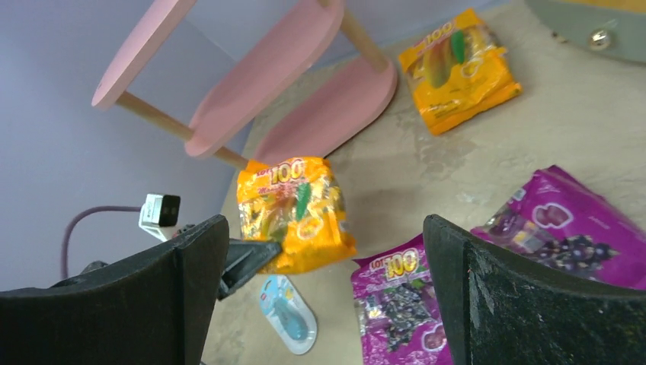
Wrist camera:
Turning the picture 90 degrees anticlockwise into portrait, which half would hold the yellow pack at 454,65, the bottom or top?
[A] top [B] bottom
A
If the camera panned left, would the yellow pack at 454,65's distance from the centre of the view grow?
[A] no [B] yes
B
